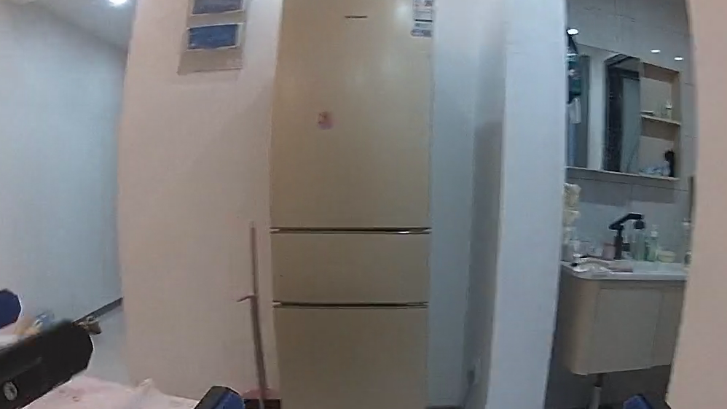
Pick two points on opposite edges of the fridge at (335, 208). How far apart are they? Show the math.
Physical size: about 51.2 cm
Endpoints: (270, 208), (428, 210)
Size in pixels = sqrt((428 - 270)^2 + (210 - 208)^2) = 158 px
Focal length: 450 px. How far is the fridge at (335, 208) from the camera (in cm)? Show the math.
Depth = focal length * physical size / size in pixels = 450 * 51.2 / 158 = 145.8 cm
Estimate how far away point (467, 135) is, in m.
1.919
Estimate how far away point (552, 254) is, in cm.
157.2
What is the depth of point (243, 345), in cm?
189.8
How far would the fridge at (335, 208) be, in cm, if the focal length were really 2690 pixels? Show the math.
Depth = focal length * physical size / size in pixels = 2690 * 51.2 / 158 = 871.7 cm
